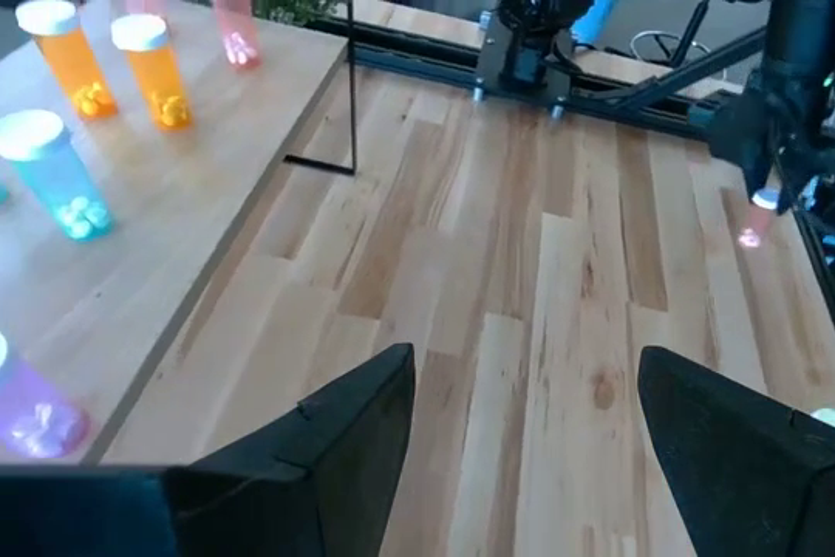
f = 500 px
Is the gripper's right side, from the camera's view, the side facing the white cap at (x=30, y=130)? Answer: no
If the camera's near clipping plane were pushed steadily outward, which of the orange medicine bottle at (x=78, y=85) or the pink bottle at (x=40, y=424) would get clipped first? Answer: the pink bottle
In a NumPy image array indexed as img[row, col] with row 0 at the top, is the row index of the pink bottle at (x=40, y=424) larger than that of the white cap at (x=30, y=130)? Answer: yes
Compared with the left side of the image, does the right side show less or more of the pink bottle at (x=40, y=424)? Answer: less
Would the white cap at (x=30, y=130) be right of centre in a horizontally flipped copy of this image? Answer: yes
